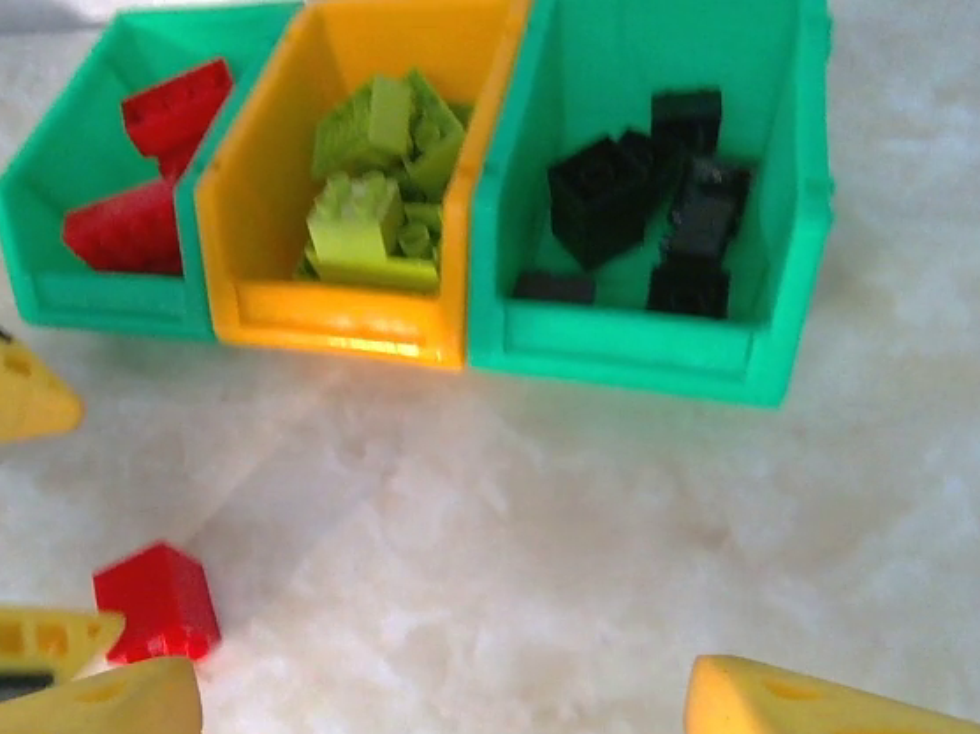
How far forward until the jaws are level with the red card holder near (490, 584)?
not in frame

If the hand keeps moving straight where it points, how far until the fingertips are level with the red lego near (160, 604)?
13.9 centimeters

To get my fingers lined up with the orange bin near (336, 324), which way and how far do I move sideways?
left 4.4 centimeters

